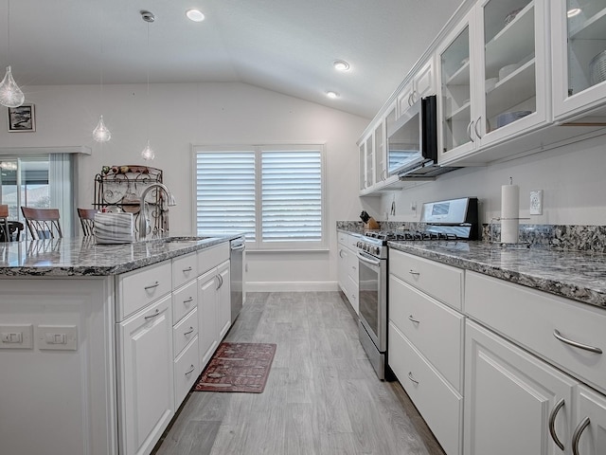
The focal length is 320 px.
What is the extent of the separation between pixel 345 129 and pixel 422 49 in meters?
2.12

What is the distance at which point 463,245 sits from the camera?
173 cm

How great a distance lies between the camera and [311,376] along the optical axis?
2.09 metres

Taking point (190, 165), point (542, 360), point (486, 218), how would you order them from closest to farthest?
point (542, 360) → point (486, 218) → point (190, 165)

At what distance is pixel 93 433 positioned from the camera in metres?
1.05

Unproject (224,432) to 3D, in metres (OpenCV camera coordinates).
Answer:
(-0.37, 0.98, 1.54)

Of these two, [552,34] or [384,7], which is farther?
[384,7]

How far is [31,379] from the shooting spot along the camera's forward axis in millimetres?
1049

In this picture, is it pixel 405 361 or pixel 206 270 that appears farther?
pixel 206 270

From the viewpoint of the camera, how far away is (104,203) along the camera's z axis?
464 cm

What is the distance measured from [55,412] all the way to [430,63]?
259 centimetres

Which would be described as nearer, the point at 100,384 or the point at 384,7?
the point at 100,384

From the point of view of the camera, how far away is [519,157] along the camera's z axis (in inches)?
68.1

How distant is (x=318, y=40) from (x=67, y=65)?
11.1ft

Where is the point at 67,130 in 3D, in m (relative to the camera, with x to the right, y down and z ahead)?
(-3.47, -1.43, 4.75)

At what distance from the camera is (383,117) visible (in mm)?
3215

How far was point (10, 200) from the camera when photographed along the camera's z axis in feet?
16.1

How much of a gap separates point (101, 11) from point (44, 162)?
9.36 feet

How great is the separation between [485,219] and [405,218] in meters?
1.51

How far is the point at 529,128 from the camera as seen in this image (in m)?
1.26

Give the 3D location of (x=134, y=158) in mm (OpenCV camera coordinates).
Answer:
(-2464, -1007, 4723)

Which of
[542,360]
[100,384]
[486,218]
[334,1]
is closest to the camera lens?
[542,360]

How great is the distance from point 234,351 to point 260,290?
2.12 meters
